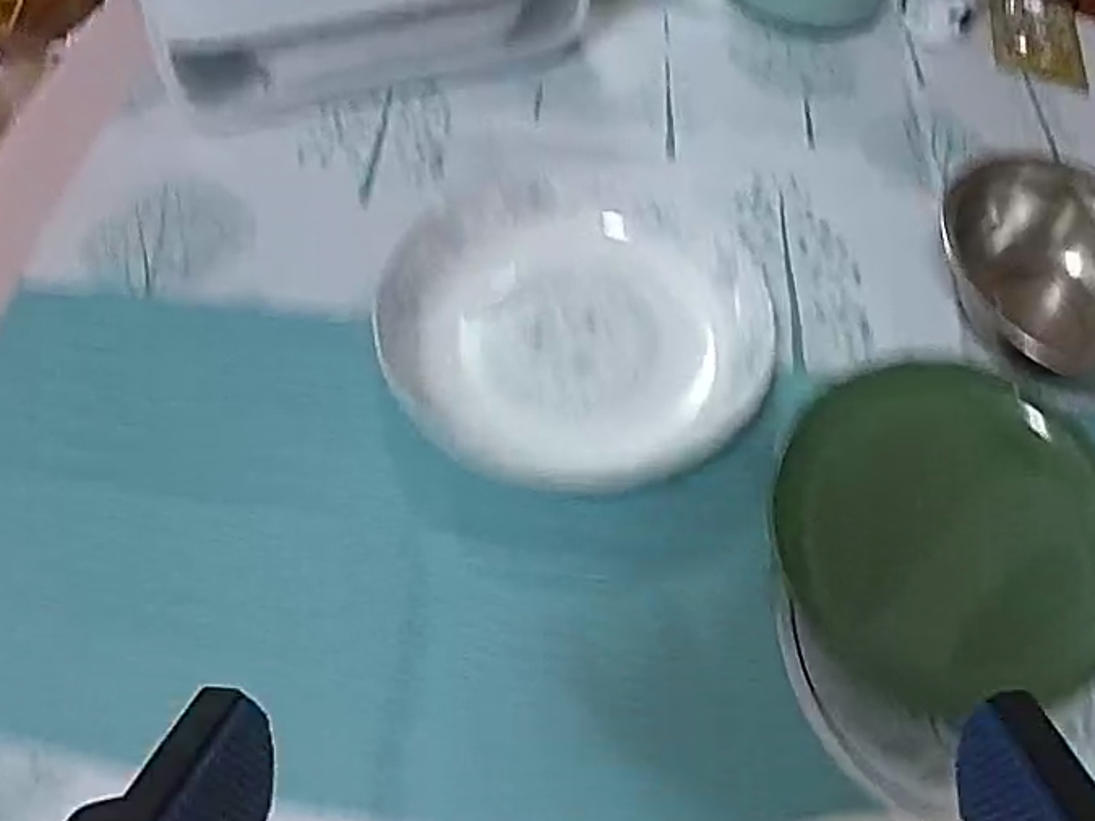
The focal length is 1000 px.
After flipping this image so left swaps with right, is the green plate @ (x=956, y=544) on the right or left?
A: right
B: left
B
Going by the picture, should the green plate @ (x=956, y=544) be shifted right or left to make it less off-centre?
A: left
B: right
A
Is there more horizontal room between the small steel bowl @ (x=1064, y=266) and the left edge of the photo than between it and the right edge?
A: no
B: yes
B
